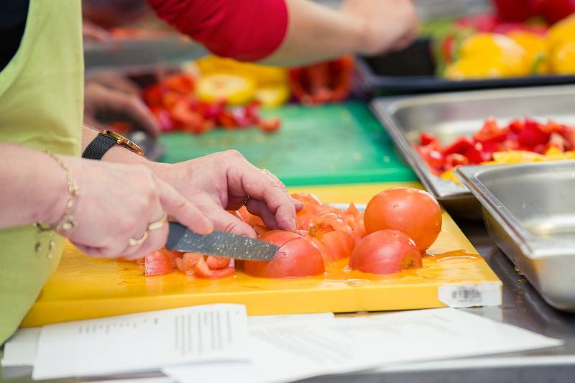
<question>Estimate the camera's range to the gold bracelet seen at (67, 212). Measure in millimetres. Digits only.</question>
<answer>974</answer>
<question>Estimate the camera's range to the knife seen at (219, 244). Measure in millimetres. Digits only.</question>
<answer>1090</answer>
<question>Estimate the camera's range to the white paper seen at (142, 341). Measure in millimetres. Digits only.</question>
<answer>1037</answer>
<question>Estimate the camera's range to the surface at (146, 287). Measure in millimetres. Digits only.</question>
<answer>1119</answer>
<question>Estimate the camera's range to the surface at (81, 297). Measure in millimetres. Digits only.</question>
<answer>1104</answer>
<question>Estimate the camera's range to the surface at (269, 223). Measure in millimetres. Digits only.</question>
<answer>1200</answer>
